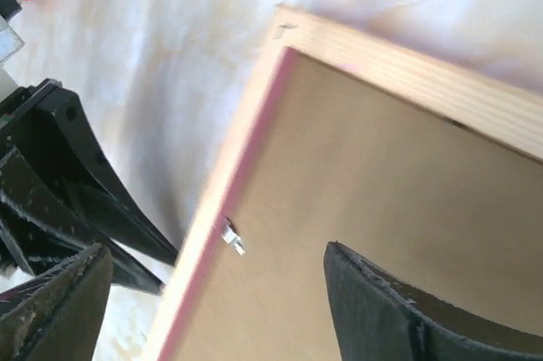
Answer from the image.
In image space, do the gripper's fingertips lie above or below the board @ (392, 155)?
below
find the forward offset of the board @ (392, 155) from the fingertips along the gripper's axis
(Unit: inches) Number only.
1.6
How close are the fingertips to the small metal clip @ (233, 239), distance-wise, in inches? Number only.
3.5
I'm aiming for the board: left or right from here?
right
